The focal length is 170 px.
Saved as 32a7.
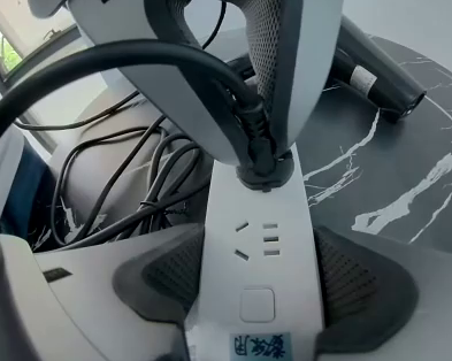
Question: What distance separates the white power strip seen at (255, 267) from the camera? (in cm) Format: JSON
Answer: {"value_cm": 6.5}

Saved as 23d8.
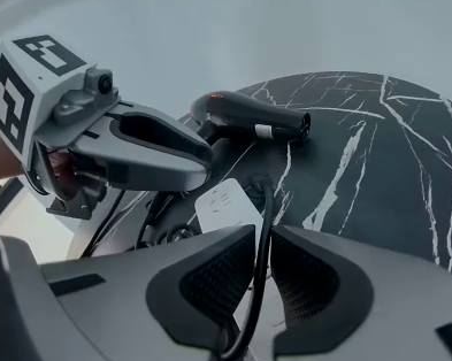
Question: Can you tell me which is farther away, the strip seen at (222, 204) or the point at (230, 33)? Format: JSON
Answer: {"value": "point at (230, 33)"}

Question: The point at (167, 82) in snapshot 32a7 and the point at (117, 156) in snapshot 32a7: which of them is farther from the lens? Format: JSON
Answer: {"value": "point at (117, 156) in snapshot 32a7"}

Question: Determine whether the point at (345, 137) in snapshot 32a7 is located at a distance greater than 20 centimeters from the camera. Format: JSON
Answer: {"value": false}

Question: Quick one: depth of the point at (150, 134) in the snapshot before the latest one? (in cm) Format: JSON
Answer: {"value_cm": 18.2}

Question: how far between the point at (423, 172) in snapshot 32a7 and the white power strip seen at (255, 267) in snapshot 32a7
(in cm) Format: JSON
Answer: {"value_cm": 15.8}

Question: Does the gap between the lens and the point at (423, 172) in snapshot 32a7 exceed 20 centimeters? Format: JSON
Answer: {"value": false}

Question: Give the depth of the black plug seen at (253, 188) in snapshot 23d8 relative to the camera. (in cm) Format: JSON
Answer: {"value_cm": 20.7}

